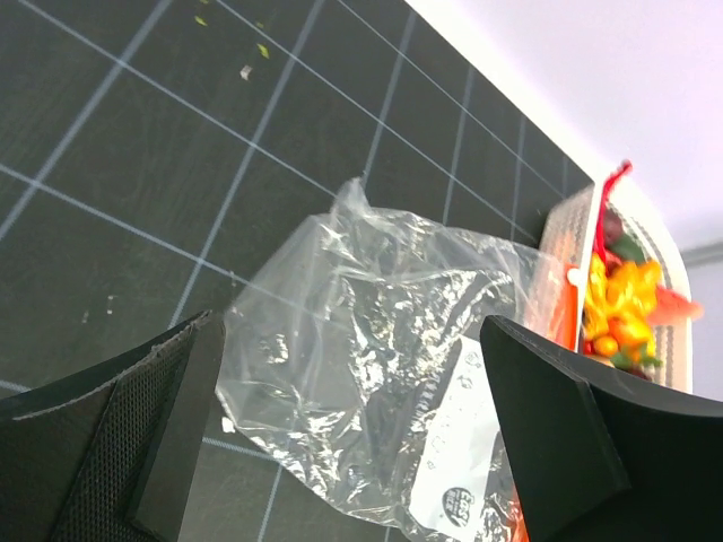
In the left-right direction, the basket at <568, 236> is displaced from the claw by 23.8 centimeters to the right.
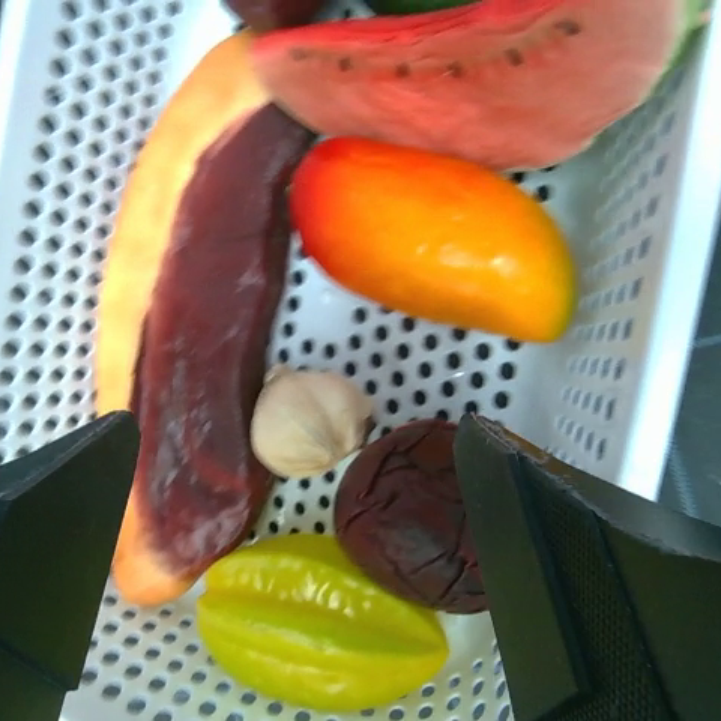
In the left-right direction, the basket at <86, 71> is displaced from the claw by 9.0 centimeters to the left.
